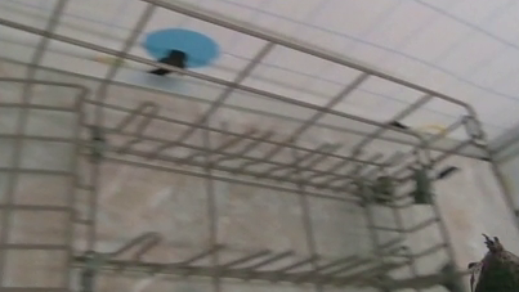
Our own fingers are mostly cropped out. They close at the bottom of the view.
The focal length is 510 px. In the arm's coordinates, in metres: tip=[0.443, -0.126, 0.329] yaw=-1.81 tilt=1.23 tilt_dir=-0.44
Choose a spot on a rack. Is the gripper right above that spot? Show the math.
Rack: at (204, 169)
Spot straight below the gripper: below the image
Offset right in the image ~ 0.151 m
Offset up in the image ~ 0.252 m
Image right, in the arm's axes = (cos(yaw), sin(yaw)) = (cos(-1.81), sin(-1.81)) = (-0.237, -0.972)
Image up, in the arm's axes = (-sin(yaw), cos(yaw)) = (0.972, -0.237)
Move = offset right * image right + offset up * image up = 0.151 * (-0.237, -0.972) + 0.252 * (0.972, -0.237) = (0.209, -0.206) m
New position = tip + move = (0.443, -0.126) + (0.209, -0.206) = (0.652, -0.332) m
Distance to move = sqrt(0.209**2 + (-0.206)**2) = 0.293 m
Lined up (within 0.02 m)? 0.293 >= 0.02, so no
